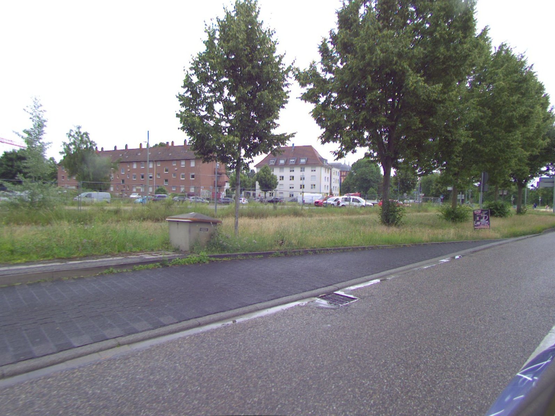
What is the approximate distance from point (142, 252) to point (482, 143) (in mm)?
21094

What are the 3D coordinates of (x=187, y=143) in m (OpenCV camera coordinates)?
(-2.69, -1.87, 10.12)

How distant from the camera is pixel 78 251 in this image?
7179 millimetres

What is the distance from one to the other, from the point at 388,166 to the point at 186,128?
11504mm

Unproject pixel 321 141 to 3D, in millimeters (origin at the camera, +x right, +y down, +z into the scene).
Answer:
(2075, -3059, 16533)

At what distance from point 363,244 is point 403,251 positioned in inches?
46.2

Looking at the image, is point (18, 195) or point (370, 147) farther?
point (370, 147)

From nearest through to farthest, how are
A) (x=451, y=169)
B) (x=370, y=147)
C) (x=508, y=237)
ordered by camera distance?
1. (x=508, y=237)
2. (x=370, y=147)
3. (x=451, y=169)

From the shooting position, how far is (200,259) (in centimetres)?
764

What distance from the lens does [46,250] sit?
7129 mm

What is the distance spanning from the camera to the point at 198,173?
73.5 m

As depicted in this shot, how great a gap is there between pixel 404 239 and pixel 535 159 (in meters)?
32.7

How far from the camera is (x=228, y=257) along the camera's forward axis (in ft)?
26.7

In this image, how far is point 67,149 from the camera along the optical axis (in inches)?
2297

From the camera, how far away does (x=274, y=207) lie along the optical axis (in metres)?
27.0

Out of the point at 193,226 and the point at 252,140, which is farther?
the point at 252,140

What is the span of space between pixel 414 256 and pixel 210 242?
5592 millimetres

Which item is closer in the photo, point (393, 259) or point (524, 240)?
point (393, 259)

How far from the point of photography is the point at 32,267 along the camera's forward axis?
578 centimetres

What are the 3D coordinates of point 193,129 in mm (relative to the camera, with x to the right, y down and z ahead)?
(-2474, -2217, 9876)

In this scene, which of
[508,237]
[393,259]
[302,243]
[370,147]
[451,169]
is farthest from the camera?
[451,169]

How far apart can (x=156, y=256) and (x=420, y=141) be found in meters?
17.7

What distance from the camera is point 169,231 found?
8.96 metres
